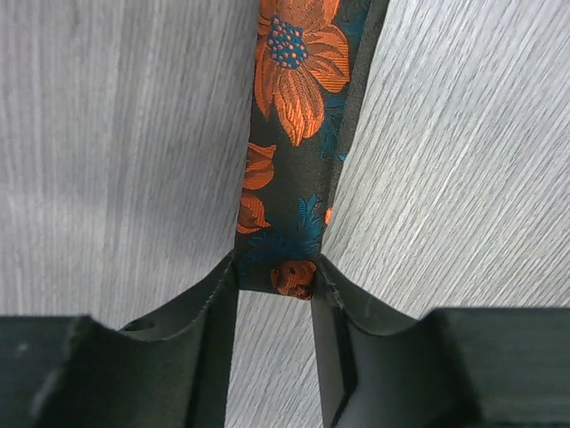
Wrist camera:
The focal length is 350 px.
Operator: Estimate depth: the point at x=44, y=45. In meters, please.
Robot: Around 0.116 meters
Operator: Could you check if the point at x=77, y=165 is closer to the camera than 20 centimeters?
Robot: Yes
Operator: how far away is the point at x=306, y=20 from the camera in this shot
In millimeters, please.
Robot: Around 94 millimeters
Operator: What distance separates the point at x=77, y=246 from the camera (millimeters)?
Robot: Around 154 millimeters
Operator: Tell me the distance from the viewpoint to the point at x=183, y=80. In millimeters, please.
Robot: Around 121 millimeters
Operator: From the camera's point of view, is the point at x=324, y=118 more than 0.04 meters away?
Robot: Yes
